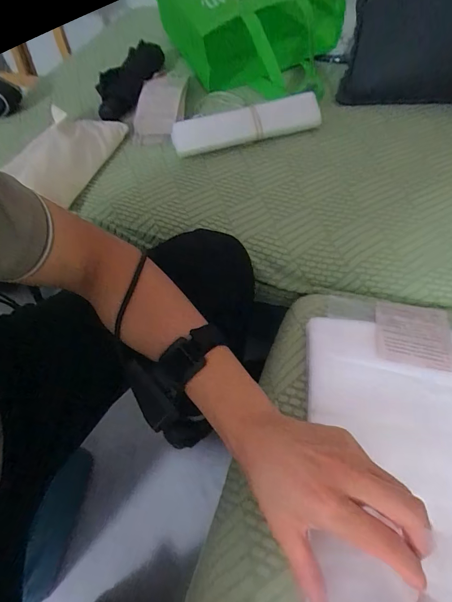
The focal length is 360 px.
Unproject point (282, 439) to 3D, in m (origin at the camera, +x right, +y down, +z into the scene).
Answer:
(0.047, 0.116, 0.299)

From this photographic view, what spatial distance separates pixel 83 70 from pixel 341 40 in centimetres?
53.5

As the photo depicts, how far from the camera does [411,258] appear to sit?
47.5 centimetres

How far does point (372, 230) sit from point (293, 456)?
1.140 ft

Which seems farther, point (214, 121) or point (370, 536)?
point (214, 121)

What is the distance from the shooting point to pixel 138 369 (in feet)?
1.159

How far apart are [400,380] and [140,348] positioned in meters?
0.270

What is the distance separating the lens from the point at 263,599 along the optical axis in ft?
0.962

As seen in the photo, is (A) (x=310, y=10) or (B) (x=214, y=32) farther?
(B) (x=214, y=32)

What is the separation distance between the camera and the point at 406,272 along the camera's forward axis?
47.0cm

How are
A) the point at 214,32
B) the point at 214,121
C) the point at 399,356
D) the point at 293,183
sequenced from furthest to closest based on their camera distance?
the point at 214,32 → the point at 214,121 → the point at 293,183 → the point at 399,356

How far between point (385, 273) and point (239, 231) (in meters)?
0.212

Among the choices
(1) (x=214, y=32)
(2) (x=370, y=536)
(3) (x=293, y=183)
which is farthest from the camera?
(1) (x=214, y=32)

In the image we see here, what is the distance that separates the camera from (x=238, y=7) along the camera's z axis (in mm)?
636

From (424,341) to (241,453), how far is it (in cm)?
24.1

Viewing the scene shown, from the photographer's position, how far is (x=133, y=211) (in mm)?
579

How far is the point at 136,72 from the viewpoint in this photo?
0.726m

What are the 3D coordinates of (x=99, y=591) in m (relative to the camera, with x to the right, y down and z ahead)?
(-0.230, 0.527, 0.647)

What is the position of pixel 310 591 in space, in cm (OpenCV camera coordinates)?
(6.3, 21.8, 26.7)

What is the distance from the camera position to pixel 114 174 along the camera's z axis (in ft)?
2.052

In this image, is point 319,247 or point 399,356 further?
point 319,247

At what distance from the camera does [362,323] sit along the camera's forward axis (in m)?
0.419

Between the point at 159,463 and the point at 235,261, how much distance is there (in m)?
0.480
